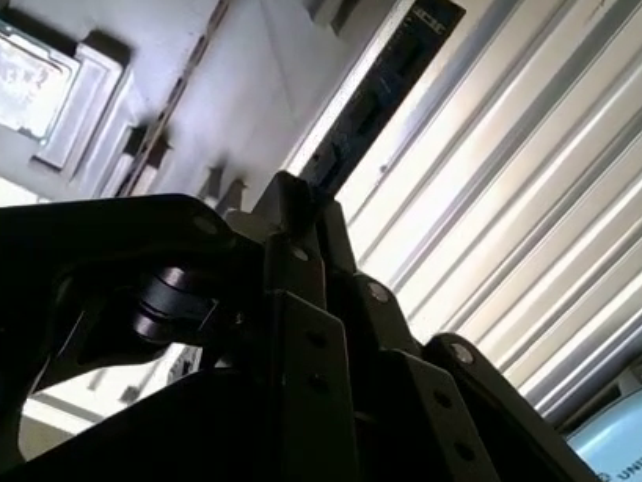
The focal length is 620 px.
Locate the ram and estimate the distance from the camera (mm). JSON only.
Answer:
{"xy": [382, 102], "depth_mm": 134}

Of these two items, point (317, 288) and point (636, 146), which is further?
point (636, 146)

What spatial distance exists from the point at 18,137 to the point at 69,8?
5.5 cm

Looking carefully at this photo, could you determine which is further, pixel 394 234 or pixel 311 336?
pixel 394 234

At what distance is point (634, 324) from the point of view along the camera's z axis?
1.054ft

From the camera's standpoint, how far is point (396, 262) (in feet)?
0.961

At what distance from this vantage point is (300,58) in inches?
9.25

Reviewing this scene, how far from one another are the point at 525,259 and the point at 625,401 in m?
0.086

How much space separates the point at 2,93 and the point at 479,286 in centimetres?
22.4

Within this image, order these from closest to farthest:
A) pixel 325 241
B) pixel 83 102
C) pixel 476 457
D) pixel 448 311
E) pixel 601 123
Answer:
1. pixel 476 457
2. pixel 325 241
3. pixel 83 102
4. pixel 601 123
5. pixel 448 311

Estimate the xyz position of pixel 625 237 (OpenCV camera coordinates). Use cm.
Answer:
(14.0, -0.2, 29.5)

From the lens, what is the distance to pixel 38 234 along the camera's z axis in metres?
0.086

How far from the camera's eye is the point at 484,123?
0.261m

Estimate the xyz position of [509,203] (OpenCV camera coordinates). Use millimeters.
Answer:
(83, -17, 281)

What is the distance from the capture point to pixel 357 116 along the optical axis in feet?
0.459

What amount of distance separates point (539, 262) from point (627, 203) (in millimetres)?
46

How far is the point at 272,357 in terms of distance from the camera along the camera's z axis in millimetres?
84

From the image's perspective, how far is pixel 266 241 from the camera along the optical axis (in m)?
0.122
